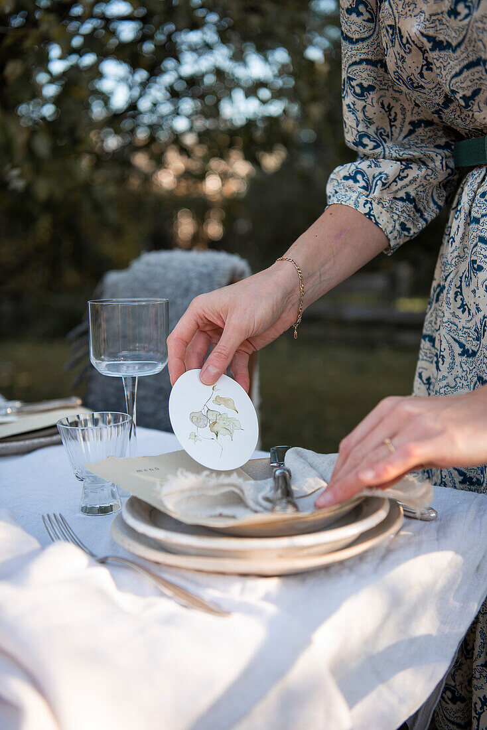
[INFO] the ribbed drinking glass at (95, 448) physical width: 6.0 cm
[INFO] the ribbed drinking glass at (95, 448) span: 10.3 cm
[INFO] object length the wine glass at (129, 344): 18.2 cm
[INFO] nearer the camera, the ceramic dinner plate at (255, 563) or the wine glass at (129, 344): the ceramic dinner plate
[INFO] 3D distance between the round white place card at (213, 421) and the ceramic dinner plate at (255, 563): 25.6 cm
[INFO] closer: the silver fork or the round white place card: the silver fork
